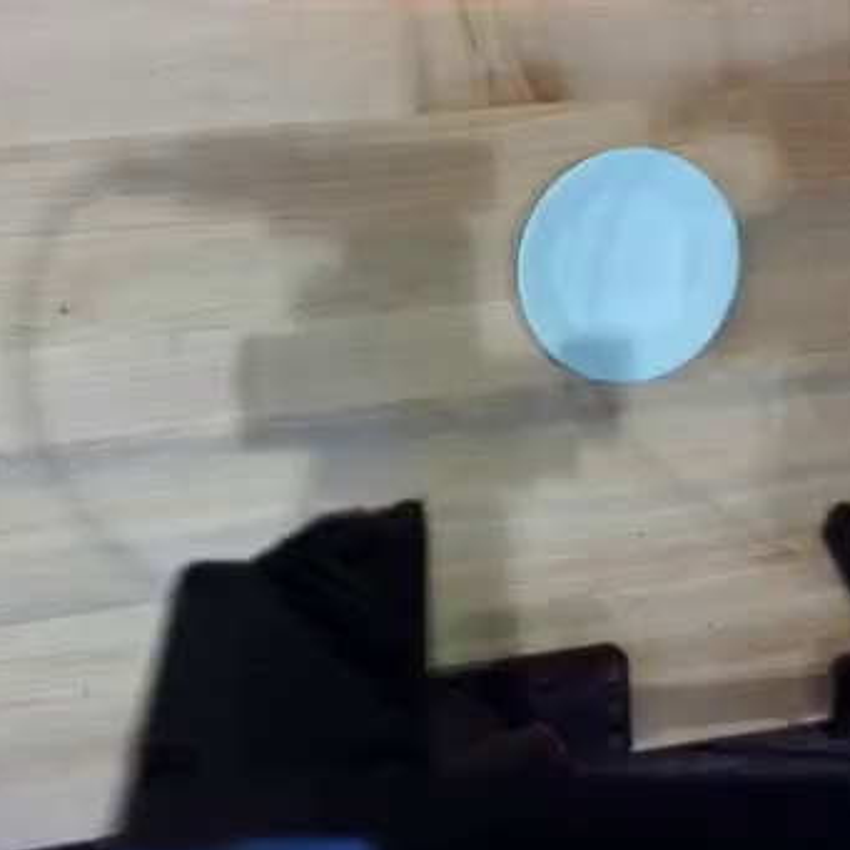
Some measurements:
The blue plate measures 4.6 inches across.
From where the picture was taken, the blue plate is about 18.0 inches away.
